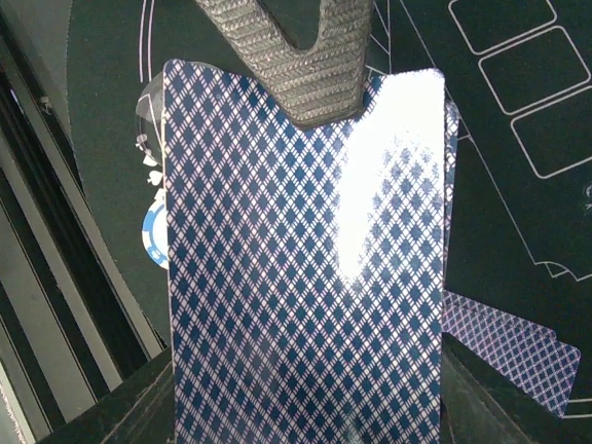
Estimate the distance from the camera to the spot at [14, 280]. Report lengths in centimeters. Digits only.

22.9

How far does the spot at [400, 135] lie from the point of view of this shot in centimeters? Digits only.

7.7

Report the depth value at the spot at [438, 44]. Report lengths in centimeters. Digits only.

20.5

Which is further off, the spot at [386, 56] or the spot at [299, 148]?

spot at [386, 56]

